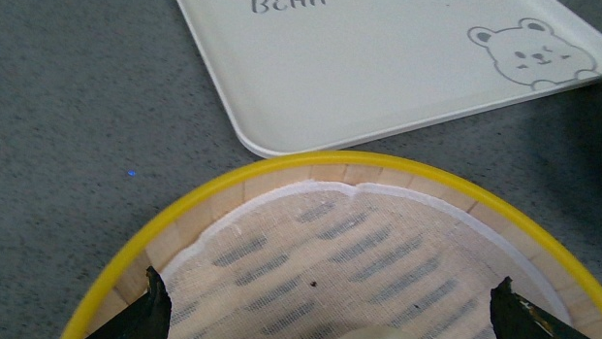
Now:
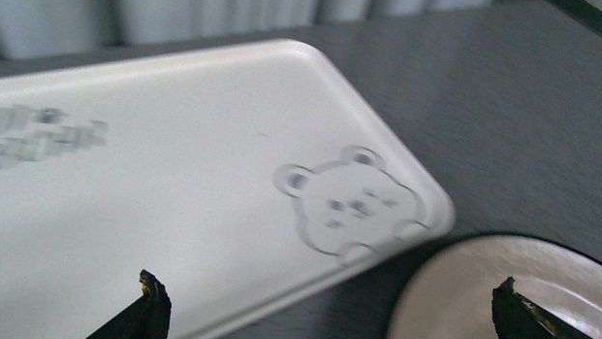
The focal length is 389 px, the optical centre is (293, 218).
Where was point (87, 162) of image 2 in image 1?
[319, 13]
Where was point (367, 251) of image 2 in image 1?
[552, 84]
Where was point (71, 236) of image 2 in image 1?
[325, 55]
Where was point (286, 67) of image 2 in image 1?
out of view
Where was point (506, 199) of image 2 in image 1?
out of view
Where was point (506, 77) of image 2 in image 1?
out of view
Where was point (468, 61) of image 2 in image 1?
out of view
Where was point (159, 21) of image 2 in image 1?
out of view
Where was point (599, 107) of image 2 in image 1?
out of view
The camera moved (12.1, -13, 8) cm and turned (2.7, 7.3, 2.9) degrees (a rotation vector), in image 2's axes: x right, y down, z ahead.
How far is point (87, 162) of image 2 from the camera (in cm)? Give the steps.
In image 1: (319, 13)
Lens distortion: small
Without the rotation = (319, 13) rotated by (-2.7, -7.3, -2.9) degrees = (260, 36)
Parallax in x = 260 - 87 = 173 px
Pixels from centre = 260 - 293 = -33 px
Depth = (focal length * move right - pixels from centre * move ahead) / parallax = (389 * 12.1 - (-33) * 8) / 173 = (4706.9 - (-264)) / 173 = 4970.9 / 173 = 28.7 cm
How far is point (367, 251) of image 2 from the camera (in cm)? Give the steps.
In image 1: (552, 84)
Lens distortion: small
Without the rotation = (552, 84) rotated by (-2.7, -7.3, -2.9) degrees = (477, 102)
Parallax in y = 102 - 251 = -149 px
Pixels from centre = 102 - 218 = -116 px
Depth = (focal length * move down - pixels from centre * move ahead) / parallax = (389 * (-13) - (-116) * 8) / (-149) = (-5057 - (-928)) / (-149) = -4129 / (-149) = 27.7 cm
